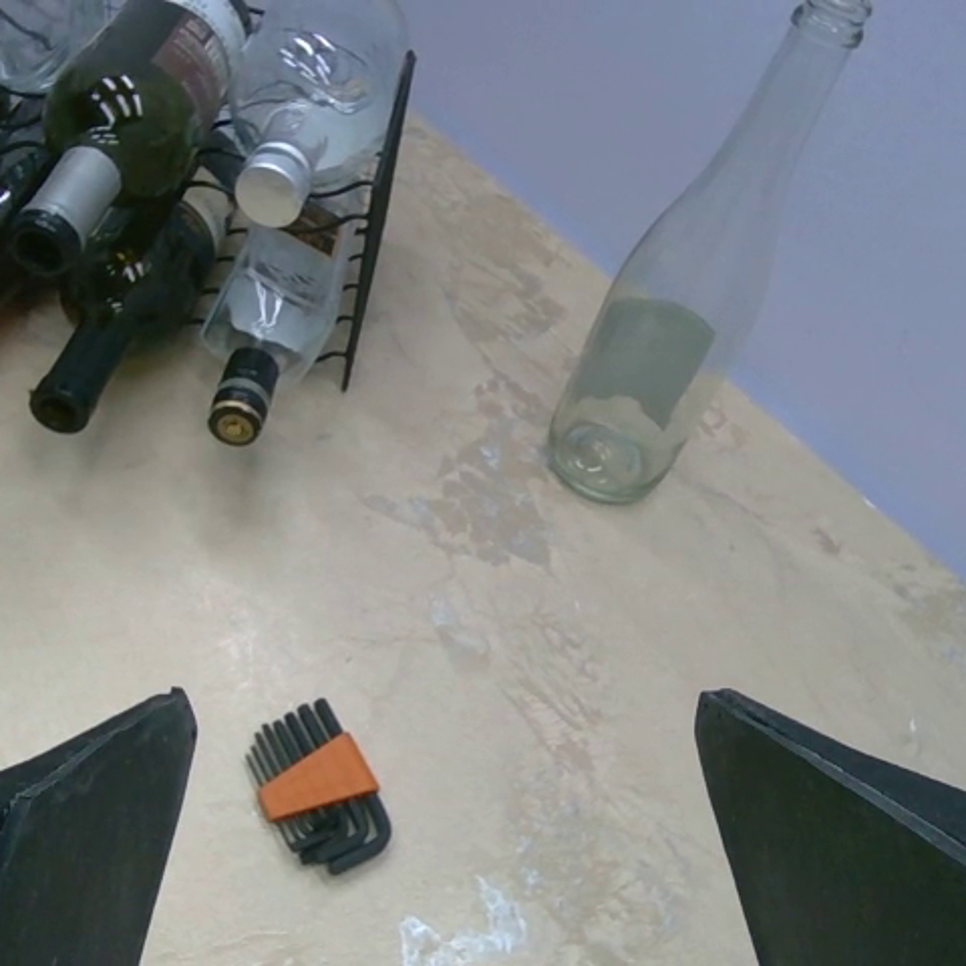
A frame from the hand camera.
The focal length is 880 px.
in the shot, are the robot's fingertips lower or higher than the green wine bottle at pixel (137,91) Lower
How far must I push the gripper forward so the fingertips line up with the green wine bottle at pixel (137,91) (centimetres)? About 37.4 cm
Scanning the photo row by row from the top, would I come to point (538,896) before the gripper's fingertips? No
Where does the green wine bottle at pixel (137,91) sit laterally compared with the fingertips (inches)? Left: 6.0 in
